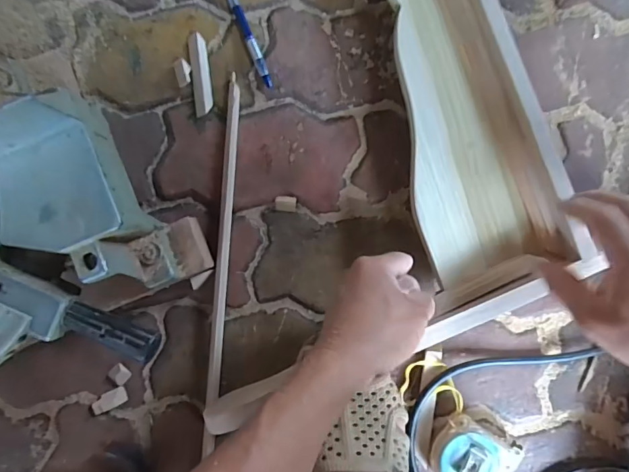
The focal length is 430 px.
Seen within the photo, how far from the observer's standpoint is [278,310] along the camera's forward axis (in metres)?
0.490

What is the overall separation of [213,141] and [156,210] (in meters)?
0.101

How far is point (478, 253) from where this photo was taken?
434 millimetres

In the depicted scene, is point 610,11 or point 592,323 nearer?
point 592,323

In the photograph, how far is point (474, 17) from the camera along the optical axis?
434 millimetres

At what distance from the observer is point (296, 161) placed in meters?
0.490

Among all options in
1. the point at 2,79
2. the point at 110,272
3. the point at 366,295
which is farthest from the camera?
the point at 2,79

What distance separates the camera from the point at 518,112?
0.430 metres

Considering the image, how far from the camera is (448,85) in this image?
44.3cm

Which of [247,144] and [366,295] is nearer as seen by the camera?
[366,295]

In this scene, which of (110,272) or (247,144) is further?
(247,144)

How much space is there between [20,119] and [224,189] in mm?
194

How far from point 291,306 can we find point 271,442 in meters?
0.230

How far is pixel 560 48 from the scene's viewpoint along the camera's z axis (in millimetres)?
492

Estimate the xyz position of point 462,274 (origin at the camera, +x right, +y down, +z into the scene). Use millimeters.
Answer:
(147, 38, 430)

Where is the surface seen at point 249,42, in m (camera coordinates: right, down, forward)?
(-0.072, -0.214, 0.481)

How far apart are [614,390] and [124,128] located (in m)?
0.627

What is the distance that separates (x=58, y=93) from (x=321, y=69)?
0.879ft

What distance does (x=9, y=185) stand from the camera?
1.230 ft

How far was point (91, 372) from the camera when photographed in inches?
19.05

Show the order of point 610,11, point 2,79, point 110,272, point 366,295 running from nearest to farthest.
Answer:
point 366,295 → point 110,272 → point 2,79 → point 610,11

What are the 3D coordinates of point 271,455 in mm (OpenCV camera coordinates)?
(-26, 133, 264)

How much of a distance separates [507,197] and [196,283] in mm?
337
